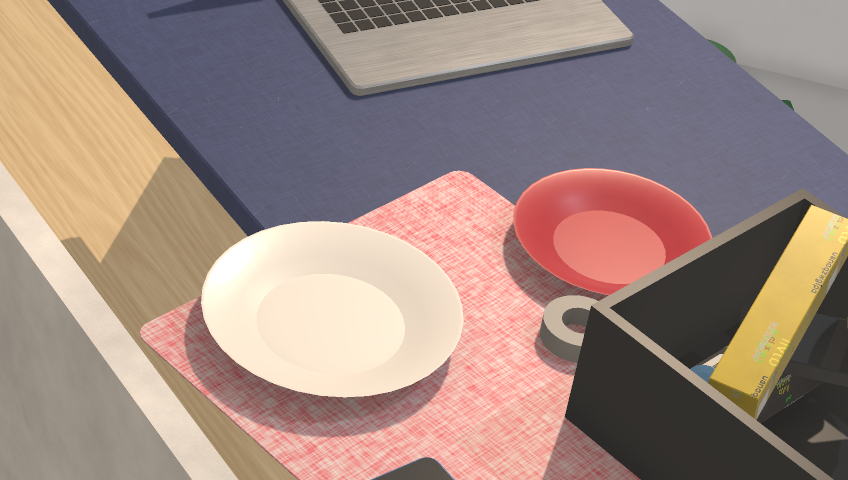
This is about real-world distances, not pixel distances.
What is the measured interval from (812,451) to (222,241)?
1.503 m

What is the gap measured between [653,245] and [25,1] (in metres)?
1.890

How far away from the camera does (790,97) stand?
2819 mm

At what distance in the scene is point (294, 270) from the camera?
5.358 ft

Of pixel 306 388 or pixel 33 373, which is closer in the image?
pixel 33 373

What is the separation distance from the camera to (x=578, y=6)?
2.005 metres

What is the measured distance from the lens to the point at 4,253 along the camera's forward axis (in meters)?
1.087

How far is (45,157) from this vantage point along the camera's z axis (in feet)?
9.880

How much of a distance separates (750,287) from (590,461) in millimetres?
232

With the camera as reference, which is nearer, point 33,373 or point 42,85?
point 33,373

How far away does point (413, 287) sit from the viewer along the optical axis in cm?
162.7

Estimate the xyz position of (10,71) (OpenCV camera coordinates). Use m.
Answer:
(-0.679, -0.277, 3.174)

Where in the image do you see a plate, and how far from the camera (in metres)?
(332, 309), 1.605 metres

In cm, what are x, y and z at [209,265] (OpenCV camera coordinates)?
(-31.8, 3.8, 286.2)

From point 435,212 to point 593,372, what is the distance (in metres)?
0.290

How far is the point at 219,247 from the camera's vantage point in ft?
9.504

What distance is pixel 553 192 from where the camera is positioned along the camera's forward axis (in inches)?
68.74

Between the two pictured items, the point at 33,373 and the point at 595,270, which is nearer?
the point at 33,373
